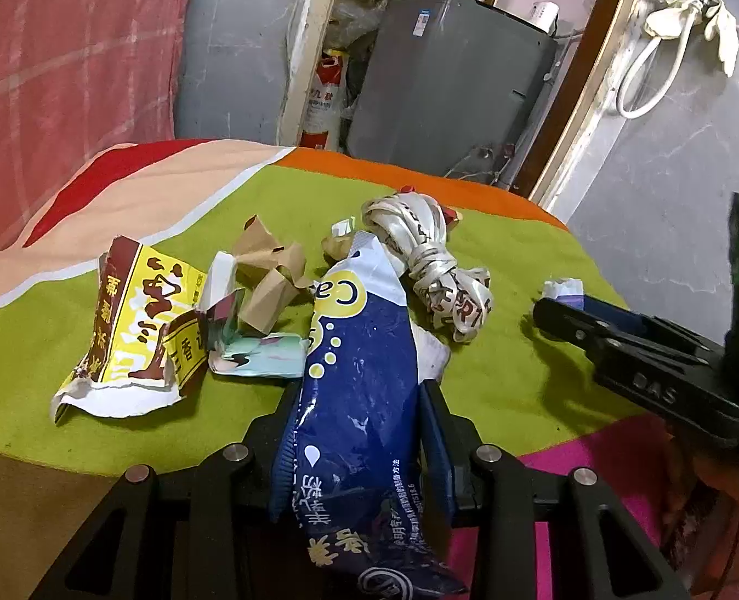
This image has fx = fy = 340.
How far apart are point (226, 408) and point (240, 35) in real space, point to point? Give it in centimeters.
61.5 cm

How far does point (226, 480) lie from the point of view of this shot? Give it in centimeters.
6.3 cm

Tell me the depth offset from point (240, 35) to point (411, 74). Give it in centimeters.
46.2 cm

